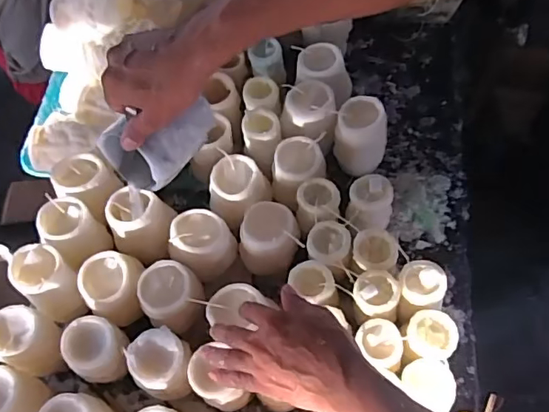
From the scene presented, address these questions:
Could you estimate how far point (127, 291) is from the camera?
22.54 inches

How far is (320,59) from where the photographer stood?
70.3 cm

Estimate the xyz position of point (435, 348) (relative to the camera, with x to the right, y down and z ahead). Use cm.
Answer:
(16.6, 14.7, 52.1)

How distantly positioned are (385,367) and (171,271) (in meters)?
0.258

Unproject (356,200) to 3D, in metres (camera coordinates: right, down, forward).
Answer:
(0.099, -0.006, 0.608)

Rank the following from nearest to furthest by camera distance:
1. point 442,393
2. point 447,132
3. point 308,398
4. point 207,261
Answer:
point 308,398 < point 442,393 < point 207,261 < point 447,132

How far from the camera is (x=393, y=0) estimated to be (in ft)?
1.400

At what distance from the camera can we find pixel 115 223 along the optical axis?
608 mm

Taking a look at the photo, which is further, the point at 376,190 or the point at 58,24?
the point at 58,24

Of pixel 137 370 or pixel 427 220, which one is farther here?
pixel 427 220

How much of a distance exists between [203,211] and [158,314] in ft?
0.437

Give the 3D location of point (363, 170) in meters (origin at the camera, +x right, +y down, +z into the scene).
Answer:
(0.124, -0.049, 0.708)

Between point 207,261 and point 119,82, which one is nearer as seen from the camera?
point 119,82

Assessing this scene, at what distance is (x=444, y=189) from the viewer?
716 millimetres

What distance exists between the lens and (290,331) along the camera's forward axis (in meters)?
0.436

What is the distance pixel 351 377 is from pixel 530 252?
2.677 ft

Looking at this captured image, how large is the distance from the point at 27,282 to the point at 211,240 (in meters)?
0.216

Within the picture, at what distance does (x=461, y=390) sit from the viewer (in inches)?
23.24

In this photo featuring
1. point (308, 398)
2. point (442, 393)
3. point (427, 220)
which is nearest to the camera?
point (308, 398)

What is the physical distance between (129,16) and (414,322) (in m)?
0.549

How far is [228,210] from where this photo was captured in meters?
0.630

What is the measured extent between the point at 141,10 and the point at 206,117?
252mm

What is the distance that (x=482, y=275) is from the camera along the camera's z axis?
1.107 meters
